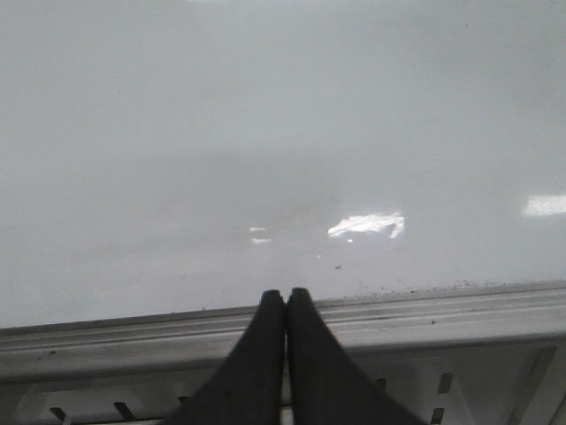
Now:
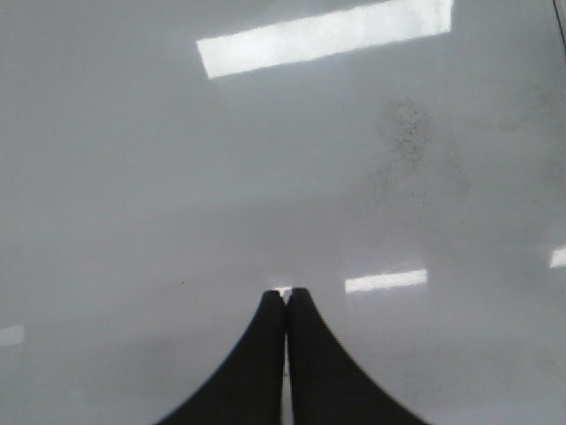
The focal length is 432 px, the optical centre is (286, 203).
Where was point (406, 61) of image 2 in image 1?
out of view
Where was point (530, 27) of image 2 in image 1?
out of view
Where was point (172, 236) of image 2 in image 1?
[100, 32]
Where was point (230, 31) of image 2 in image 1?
out of view
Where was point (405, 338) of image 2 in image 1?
[382, 164]
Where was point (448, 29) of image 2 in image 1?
out of view
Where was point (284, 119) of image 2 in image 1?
out of view
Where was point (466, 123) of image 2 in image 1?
out of view
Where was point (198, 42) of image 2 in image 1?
out of view
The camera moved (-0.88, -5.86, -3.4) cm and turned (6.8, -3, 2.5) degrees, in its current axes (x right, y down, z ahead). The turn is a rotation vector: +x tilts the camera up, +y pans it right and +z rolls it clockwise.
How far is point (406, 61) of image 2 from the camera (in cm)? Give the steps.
Same point in image 1: out of view, so can't triangulate
Depth by eye ≈ 21.1 cm
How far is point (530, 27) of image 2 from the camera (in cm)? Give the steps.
Same point in image 1: out of view, so can't triangulate
Depth by eye ≈ 20.8 cm
